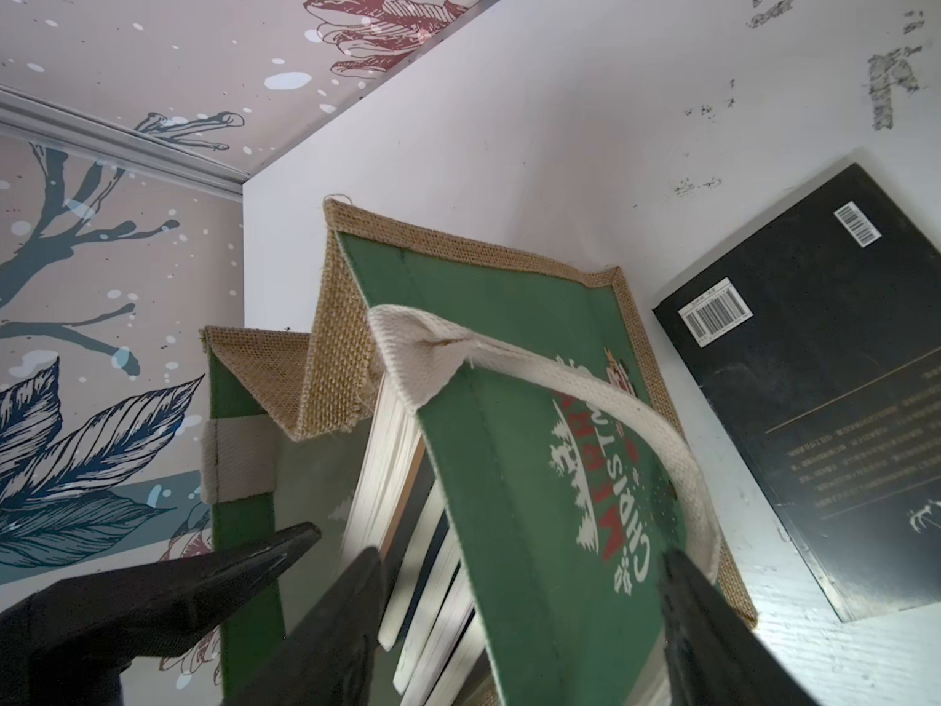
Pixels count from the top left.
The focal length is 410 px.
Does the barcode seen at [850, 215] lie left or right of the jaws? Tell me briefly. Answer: Looks like right.
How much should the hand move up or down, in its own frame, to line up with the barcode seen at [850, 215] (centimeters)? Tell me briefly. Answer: That's 3.6 centimetres up, gripper frame.
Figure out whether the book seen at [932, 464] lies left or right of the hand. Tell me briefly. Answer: Right, that's it.
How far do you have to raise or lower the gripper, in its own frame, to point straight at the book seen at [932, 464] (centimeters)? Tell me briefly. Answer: The gripper should go 7.0 centimetres down.
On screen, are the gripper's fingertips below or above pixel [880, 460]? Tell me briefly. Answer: The gripper's fingertips appear below pixel [880, 460] in the camera image.
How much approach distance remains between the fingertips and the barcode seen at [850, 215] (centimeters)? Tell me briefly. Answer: 18.9 centimetres more.
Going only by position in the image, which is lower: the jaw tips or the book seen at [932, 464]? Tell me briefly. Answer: In the image, the jaw tips appear lower than the book seen at [932, 464].
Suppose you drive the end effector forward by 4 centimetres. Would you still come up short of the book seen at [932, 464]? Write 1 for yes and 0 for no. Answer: 1
